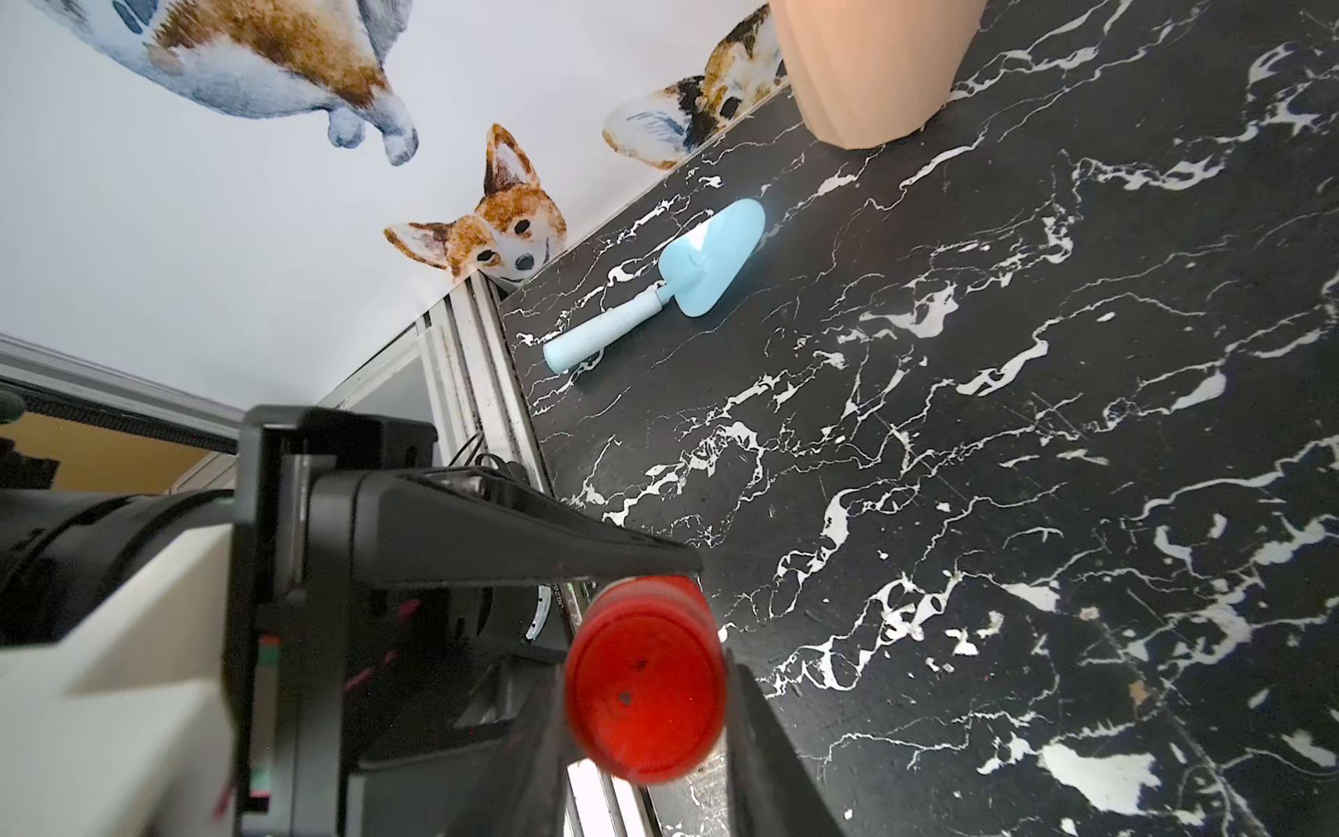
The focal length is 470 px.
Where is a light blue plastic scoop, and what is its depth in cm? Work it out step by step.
Location: (704, 257)
Edge pixels: (592, 354), (764, 216)
Size in pixels = √((764 - 592)² + (354 - 216)²) = 221 px
True size ≈ 16.3 cm
Depth = focal length · true size / size in pixels = 470 · 16.3 / 221 = 34.7 cm
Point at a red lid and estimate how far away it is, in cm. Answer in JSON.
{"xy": [644, 658], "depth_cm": 9.1}
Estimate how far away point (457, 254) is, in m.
0.465
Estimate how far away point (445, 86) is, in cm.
35.3
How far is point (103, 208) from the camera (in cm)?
33.4
